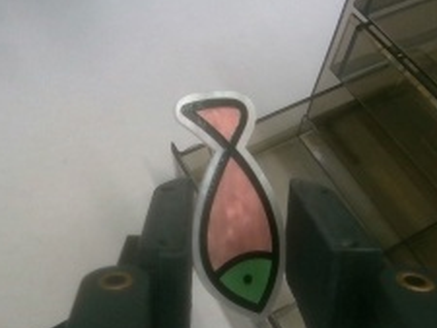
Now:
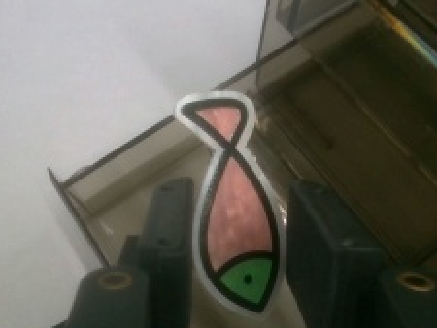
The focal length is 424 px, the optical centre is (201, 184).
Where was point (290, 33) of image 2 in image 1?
[338, 79]
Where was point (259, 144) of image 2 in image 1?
[306, 159]
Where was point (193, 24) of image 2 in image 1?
[263, 69]
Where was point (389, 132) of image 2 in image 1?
[403, 162]
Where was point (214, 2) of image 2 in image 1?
[280, 55]
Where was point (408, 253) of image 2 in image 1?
[411, 248]
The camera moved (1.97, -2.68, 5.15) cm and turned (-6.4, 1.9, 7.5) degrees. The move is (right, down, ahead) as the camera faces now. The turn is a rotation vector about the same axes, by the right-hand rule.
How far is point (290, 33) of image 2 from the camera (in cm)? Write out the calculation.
In image 1: (338, 79)
Lens distortion: small
With the camera's turn undone = (338, 79) rotated by (6.4, -1.9, -7.5) degrees = (309, 12)
Disparity in y = 12 - 33 = -21 px
Pixels from centre = 12 - 184 = -172 px
Depth = (focal length · move down - pixels from centre · move ahead) / disparity = (424 · (-2.68) - (-172) · 5.15) / (-21) = (-1136.32 - (-885.8)) / (-21) = -250.52 / (-21) = 11.9 cm
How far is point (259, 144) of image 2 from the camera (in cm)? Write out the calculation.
In image 1: (306, 159)
Lens distortion: small
With the camera's turn undone = (306, 159) rotated by (6.4, -1.9, -7.5) degrees = (285, 99)
Disparity in y = 99 - 144 = -45 px
Pixels from centre = 99 - 184 = -85 px
Depth = (focal length · move down - pixels from centre · move ahead) / disparity = (424 · (-2.68) - (-85) · 5.15) / (-45) = (-1136.32 - (-437.75)) / (-45) = -698.57 / (-45) = 15.5 cm
